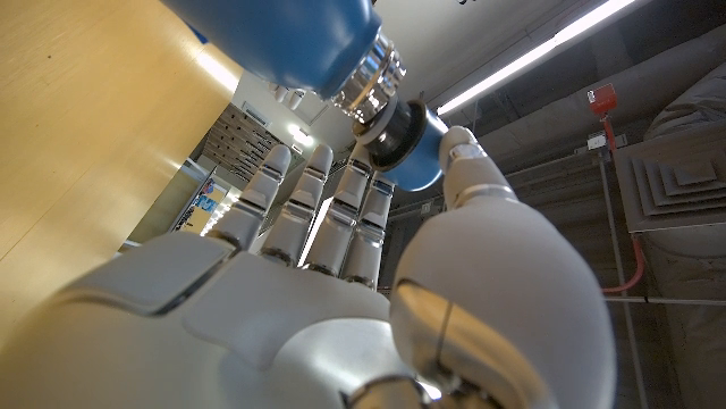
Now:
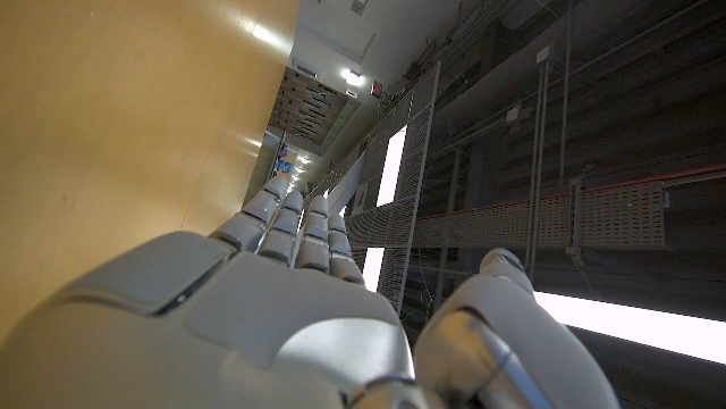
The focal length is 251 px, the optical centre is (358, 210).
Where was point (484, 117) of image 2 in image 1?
[407, 203]
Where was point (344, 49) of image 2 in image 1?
[296, 109]
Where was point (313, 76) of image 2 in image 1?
[262, 123]
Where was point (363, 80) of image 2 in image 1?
[310, 140]
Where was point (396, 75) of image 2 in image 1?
[341, 145]
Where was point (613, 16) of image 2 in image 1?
[498, 155]
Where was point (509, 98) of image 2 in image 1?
[426, 193]
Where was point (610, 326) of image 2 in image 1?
out of view
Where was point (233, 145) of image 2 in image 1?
[96, 203]
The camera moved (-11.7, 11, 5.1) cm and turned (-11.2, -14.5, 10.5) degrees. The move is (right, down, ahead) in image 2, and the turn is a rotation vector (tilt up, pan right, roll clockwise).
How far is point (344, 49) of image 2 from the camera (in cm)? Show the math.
In image 1: (296, 109)
Lens distortion: small, but non-square pixels can throw off triangulation
Estimated depth ~ 434.7 cm
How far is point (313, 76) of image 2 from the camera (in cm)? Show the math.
In image 1: (262, 123)
Lens distortion: small, but non-square pixels can throw off triangulation
Estimated depth ~ 495.1 cm
